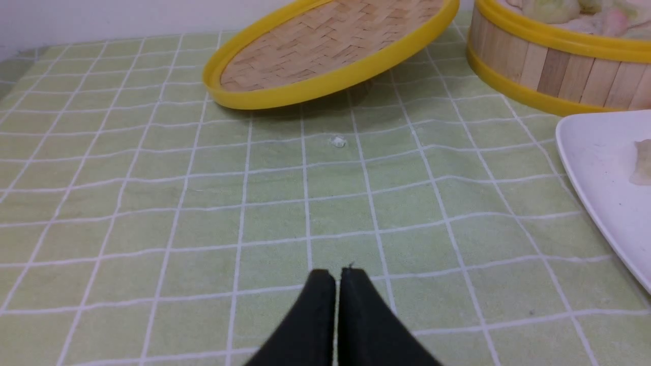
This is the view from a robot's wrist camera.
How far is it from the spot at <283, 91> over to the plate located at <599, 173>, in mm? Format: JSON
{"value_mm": 246}
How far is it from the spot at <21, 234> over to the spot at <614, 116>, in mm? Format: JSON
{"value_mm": 460}
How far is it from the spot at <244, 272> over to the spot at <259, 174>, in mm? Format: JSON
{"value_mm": 100}
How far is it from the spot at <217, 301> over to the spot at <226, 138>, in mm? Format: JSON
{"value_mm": 176}
